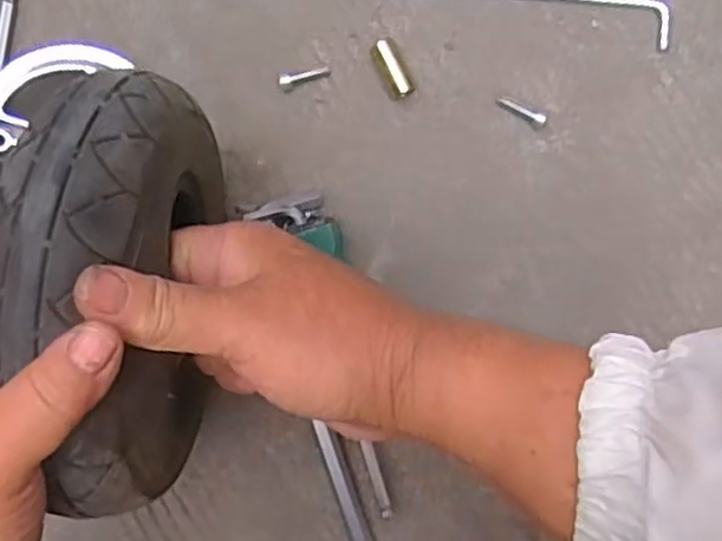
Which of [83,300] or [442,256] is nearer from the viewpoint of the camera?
[83,300]

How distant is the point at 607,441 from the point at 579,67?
0.272 m

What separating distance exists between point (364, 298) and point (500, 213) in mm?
189

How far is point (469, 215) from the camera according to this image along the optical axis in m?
0.436

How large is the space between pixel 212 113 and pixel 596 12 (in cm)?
21.6

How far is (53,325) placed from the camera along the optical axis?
0.251 meters

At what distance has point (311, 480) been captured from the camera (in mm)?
435

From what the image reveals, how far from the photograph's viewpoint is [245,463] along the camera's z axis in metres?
0.434

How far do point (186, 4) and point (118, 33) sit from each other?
0.040 m

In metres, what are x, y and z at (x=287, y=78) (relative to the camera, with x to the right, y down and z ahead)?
(-0.039, -0.102, 0.426)

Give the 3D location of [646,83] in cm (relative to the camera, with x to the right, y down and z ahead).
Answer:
(15.6, -10.2, 44.3)

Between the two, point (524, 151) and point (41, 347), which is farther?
point (524, 151)

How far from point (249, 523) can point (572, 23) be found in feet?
1.067

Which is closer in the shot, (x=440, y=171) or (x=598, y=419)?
(x=598, y=419)

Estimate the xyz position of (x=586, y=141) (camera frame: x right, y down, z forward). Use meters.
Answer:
(0.123, -0.070, 0.440)

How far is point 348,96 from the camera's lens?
43.6 cm

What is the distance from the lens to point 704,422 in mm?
203

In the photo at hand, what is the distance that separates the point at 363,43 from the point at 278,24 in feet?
0.155

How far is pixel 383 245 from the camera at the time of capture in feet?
1.419

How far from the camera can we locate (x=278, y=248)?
0.280 m

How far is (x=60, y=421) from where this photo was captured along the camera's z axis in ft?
0.800
